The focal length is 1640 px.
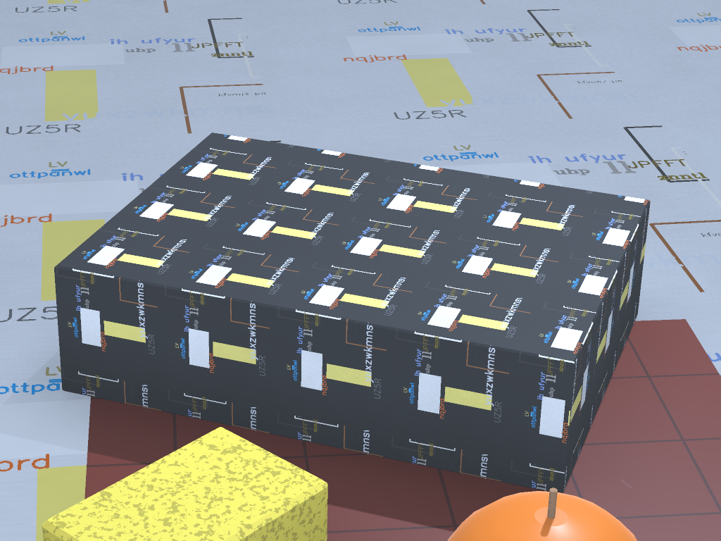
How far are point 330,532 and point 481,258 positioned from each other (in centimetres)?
14.7

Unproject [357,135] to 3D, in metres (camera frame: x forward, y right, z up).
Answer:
(1.002, -0.002, 0.082)

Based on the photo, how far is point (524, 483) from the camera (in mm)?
663

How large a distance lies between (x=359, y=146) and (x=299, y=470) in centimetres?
40.9

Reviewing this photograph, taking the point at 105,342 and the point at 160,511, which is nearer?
the point at 160,511

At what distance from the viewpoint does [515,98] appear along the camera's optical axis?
106.5cm

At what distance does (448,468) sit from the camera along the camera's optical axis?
2.205ft

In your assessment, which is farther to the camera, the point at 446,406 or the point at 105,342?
the point at 105,342

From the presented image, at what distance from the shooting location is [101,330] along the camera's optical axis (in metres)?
0.701

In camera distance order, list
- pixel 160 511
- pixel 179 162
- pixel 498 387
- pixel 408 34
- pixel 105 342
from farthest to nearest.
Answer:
1. pixel 408 34
2. pixel 179 162
3. pixel 105 342
4. pixel 498 387
5. pixel 160 511

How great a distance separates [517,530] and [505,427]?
5.27 inches

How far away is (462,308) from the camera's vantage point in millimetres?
669

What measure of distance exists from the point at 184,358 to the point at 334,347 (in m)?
0.070

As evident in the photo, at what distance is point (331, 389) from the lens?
2.214 feet

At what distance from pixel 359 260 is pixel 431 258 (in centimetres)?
3.2

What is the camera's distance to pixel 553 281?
27.29 inches

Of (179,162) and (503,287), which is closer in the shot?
(503,287)

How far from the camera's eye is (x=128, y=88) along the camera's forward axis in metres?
1.066

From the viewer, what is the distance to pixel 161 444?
2.252 ft

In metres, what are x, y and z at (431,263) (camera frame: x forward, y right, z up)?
(0.705, 0.031, 0.003)

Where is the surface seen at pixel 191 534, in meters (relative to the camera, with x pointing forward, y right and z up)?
(0.570, -0.059, -0.092)

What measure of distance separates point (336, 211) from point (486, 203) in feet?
0.232

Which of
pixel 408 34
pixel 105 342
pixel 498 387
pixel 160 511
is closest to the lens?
pixel 160 511
